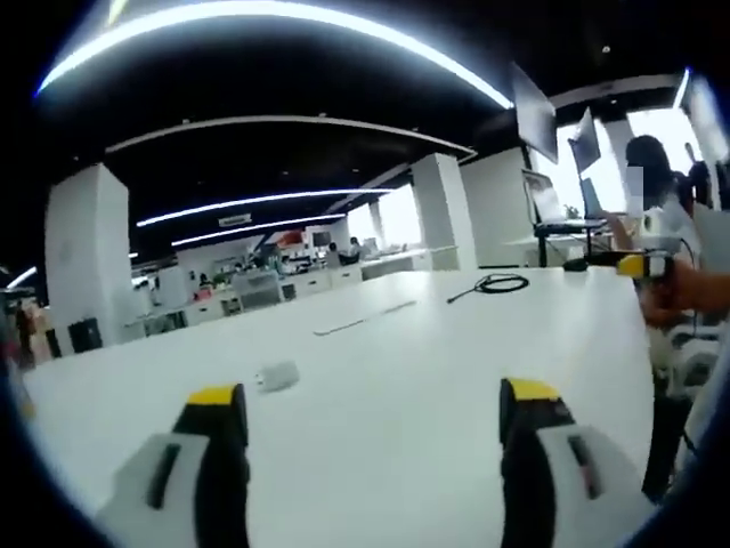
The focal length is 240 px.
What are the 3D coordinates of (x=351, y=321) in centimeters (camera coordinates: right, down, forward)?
(-4.3, 11.8, 58.4)

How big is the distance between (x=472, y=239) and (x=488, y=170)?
1.704 meters

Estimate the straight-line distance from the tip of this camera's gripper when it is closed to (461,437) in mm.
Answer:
123

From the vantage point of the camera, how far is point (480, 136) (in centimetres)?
378.2

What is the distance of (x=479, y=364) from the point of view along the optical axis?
266 mm

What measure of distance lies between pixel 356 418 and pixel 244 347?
39.5 centimetres

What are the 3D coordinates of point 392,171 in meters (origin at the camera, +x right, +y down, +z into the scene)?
(0.549, -2.370, 5.250)

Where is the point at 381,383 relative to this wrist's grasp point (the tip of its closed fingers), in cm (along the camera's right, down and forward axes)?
(1.8, 8.7, 15.6)

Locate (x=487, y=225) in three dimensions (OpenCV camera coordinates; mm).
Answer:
(2684, -1088, 4917)

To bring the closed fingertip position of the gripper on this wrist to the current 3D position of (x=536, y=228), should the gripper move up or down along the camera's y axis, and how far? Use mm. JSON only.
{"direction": "up", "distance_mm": 247}

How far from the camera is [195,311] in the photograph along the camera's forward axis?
1.843m

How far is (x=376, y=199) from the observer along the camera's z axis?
633.2 centimetres

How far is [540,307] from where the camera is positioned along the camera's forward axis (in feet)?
1.262

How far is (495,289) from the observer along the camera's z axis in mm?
571

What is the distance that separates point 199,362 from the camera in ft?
1.343

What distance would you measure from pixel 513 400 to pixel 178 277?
2608 millimetres

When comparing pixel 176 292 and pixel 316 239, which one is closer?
pixel 176 292

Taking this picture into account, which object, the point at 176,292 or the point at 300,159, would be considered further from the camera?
the point at 300,159

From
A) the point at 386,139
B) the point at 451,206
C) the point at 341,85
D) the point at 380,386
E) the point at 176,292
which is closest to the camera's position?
the point at 380,386

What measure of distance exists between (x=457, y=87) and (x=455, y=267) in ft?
10.213

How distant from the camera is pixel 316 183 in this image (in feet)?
16.312

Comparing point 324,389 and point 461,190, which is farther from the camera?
point 461,190

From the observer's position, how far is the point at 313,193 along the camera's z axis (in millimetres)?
5221

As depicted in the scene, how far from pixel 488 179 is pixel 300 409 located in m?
5.660

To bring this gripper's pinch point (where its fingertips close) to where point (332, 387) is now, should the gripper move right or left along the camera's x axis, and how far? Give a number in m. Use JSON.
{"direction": "left", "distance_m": 0.046}

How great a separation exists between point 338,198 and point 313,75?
432.0 centimetres

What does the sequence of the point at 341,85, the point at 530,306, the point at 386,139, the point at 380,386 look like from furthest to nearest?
the point at 386,139
the point at 341,85
the point at 530,306
the point at 380,386
